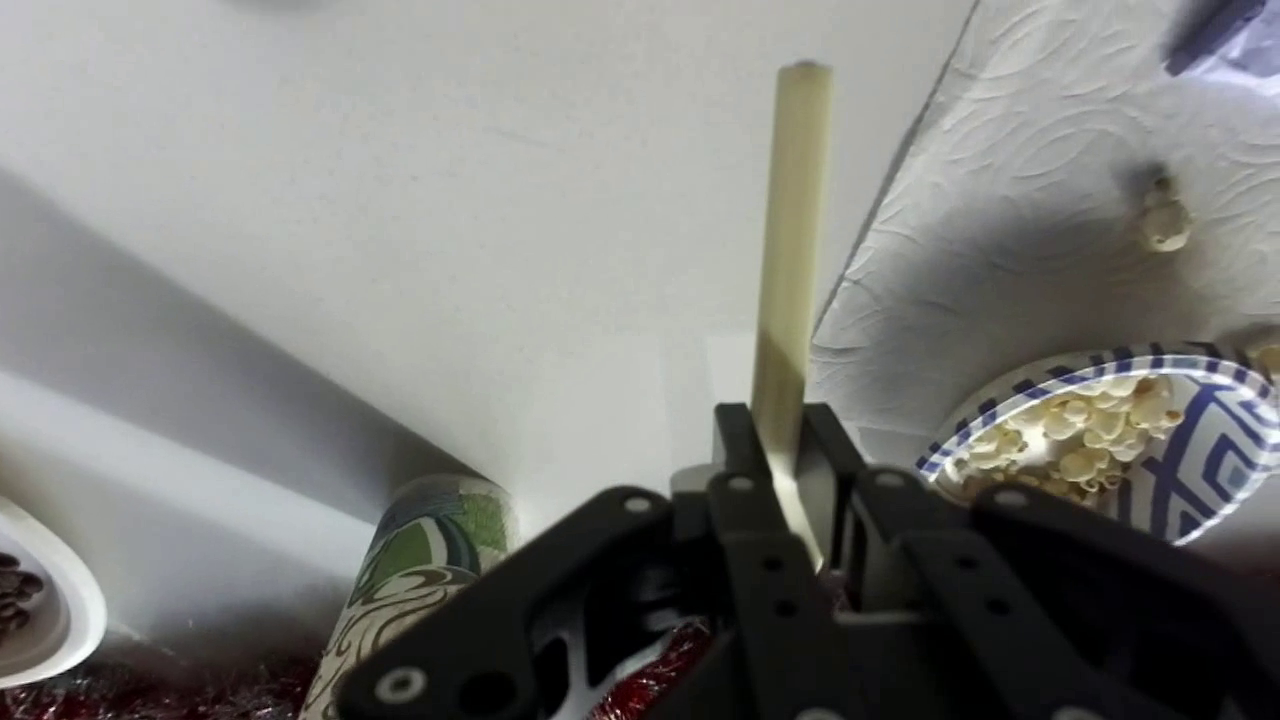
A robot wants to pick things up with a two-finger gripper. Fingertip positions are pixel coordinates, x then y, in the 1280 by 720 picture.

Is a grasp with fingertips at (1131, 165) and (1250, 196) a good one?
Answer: No

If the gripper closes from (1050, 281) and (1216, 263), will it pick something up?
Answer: No

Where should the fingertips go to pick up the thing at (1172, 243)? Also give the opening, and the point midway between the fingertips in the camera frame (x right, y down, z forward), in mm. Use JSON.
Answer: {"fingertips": [[1113, 197], [1199, 237]], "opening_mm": 40, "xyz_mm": [172, -49, 245]}

